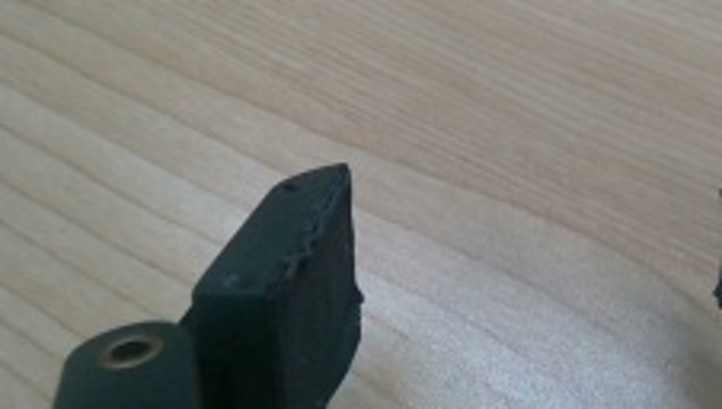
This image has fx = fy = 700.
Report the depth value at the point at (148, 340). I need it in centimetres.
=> 7 cm
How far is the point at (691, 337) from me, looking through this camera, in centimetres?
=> 11 cm
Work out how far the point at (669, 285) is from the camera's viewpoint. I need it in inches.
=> 5 in
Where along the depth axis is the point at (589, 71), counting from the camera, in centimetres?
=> 15 cm
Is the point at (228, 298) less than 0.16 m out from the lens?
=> yes
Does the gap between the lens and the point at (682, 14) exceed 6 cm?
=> yes
